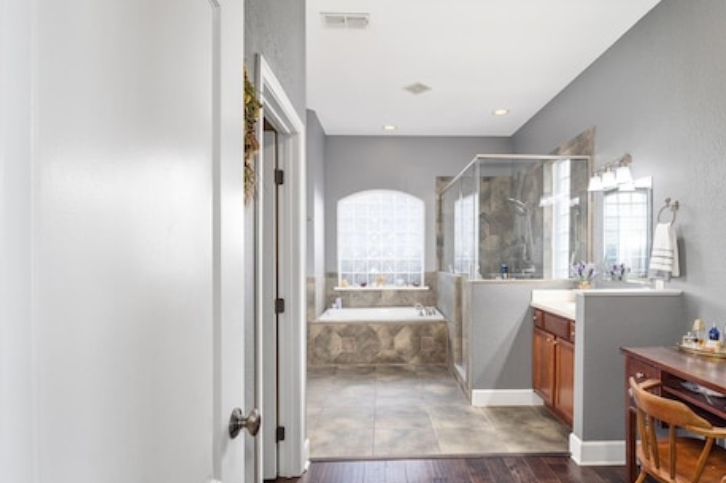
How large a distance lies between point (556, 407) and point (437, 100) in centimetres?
313

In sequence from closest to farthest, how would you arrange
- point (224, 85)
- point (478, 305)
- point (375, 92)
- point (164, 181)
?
1. point (164, 181)
2. point (224, 85)
3. point (478, 305)
4. point (375, 92)

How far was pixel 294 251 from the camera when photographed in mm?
2921

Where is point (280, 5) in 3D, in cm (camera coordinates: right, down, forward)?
(-36, -103, 239)

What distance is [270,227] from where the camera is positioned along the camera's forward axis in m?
2.92

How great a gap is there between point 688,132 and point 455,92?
8.10ft

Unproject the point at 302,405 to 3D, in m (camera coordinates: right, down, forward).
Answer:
(-0.33, 0.91, 2.93)

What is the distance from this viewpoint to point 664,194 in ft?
10.3

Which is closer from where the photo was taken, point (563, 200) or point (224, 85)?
point (224, 85)

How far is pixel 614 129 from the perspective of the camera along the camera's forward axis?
3.77 meters

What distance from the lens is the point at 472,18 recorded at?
3462 mm

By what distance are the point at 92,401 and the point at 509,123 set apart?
6.03 meters

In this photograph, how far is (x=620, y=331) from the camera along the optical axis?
2.98 m

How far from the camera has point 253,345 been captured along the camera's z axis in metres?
2.01

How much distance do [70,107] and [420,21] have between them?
10.8 feet

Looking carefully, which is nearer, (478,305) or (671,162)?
(671,162)

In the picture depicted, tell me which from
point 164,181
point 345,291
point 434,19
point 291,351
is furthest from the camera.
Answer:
point 345,291

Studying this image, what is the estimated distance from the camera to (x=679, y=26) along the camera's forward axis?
2972mm

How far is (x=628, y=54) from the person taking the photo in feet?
11.6

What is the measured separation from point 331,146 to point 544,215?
3.25 m

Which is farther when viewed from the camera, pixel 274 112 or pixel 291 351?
pixel 291 351

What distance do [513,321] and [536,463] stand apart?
4.51 ft

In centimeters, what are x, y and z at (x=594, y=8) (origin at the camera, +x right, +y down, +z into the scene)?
(144, -144, 327)
